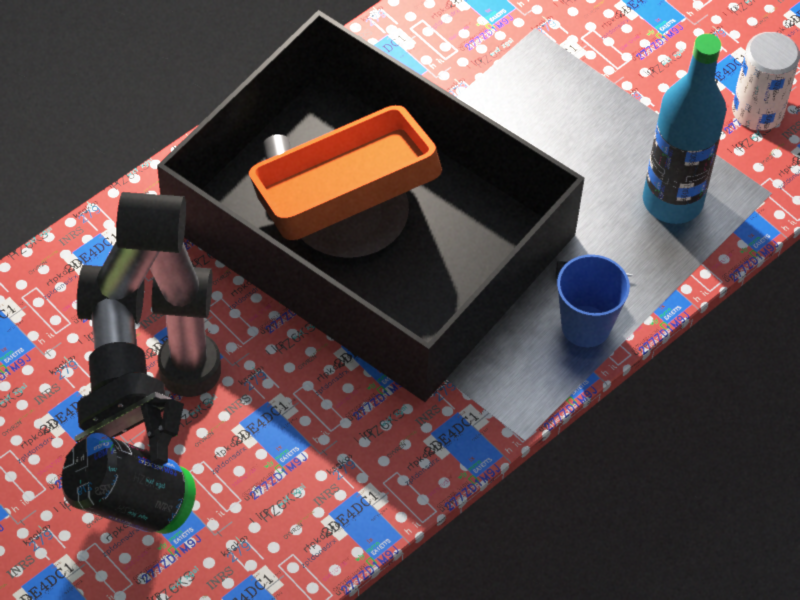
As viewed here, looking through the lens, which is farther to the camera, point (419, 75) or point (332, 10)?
point (332, 10)

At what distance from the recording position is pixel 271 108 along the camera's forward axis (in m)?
2.819

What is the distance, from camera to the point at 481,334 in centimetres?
267.0

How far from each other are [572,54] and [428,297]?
0.418 m

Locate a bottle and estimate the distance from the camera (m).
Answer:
(686, 138), 2.632 m

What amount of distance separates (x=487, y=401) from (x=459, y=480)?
0.109m

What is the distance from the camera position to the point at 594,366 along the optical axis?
2666 mm

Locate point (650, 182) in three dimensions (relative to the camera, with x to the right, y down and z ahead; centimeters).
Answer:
(30.2, -14.2, 274.6)

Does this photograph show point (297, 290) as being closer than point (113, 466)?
No

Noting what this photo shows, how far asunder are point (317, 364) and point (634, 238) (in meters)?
0.423

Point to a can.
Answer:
[765, 80]

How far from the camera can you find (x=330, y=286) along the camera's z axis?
8.475 feet

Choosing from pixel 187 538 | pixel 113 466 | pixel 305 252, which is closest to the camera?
pixel 113 466

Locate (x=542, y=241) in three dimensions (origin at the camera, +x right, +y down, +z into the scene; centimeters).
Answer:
(16.7, -6.8, 266.5)

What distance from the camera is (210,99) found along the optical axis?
3.694 metres

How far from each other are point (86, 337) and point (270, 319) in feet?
0.710

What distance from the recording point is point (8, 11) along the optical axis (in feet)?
12.402

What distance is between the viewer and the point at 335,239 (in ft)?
9.000

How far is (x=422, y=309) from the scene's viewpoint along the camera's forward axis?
8.853 ft
